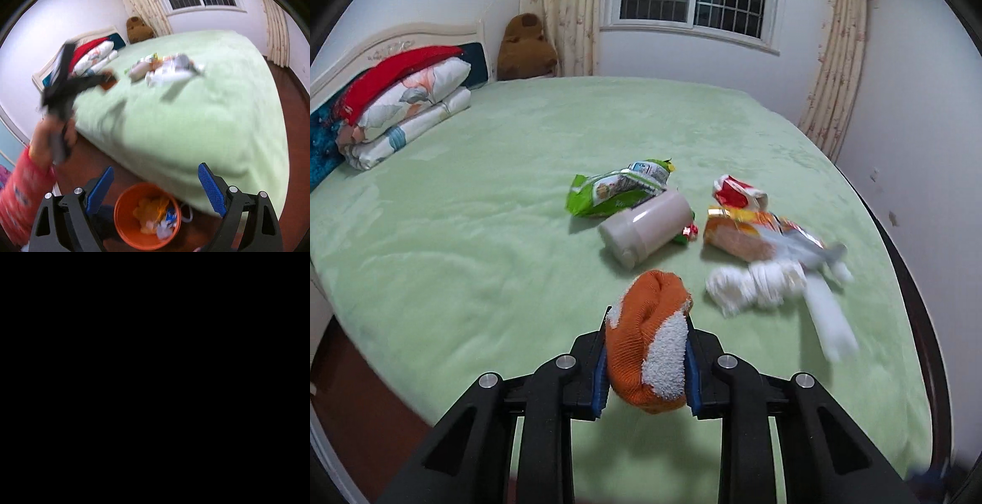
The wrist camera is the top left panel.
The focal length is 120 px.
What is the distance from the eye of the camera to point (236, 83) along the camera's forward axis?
0.650ft

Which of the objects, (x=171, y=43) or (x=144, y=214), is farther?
(x=171, y=43)

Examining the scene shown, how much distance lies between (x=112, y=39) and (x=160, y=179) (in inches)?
93.67

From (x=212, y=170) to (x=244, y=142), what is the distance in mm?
63

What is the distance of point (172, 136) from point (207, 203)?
0.133 meters

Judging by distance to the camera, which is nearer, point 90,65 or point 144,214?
point 144,214

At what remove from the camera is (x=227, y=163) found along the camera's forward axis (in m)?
0.133

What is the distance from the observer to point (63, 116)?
0.504 ft

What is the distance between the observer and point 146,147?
19.1 cm

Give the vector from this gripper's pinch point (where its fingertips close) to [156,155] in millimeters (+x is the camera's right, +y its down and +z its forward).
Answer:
(-1, -3, 54)

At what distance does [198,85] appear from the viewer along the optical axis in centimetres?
22.1

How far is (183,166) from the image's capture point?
16.2 cm

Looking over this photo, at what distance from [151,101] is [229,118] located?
157 millimetres

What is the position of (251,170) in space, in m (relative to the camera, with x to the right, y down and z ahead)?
(0.132, 0.050, 0.119)

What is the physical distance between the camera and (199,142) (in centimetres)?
15.4

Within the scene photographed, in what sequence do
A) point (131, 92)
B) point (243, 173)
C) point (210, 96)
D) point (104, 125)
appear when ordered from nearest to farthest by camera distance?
1. point (243, 173)
2. point (210, 96)
3. point (104, 125)
4. point (131, 92)

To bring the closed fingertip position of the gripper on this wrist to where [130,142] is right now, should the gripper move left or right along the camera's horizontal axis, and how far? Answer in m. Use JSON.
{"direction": "left", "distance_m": 0.048}

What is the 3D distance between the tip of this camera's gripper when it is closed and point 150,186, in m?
0.297

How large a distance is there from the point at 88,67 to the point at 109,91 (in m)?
1.064

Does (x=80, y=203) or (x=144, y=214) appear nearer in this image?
(x=80, y=203)

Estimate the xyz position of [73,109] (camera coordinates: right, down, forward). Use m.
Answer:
(-0.147, -0.044, 0.170)

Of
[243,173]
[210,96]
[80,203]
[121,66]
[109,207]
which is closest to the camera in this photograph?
[80,203]

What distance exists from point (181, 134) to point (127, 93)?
0.228 metres

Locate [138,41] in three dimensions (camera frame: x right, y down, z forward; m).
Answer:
(-0.346, -1.837, 1.799)

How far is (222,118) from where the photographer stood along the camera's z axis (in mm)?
162

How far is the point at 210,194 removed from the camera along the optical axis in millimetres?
79

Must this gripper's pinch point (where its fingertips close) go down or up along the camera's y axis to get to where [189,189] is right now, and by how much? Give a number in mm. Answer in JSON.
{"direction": "down", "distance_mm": 60}
